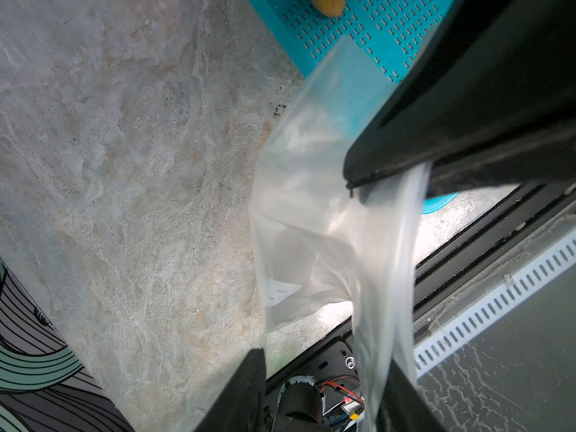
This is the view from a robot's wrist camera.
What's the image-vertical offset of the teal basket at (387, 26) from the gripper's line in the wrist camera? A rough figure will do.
up: 162 millimetres
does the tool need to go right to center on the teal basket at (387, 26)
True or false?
true
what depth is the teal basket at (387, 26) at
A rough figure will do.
334 millimetres
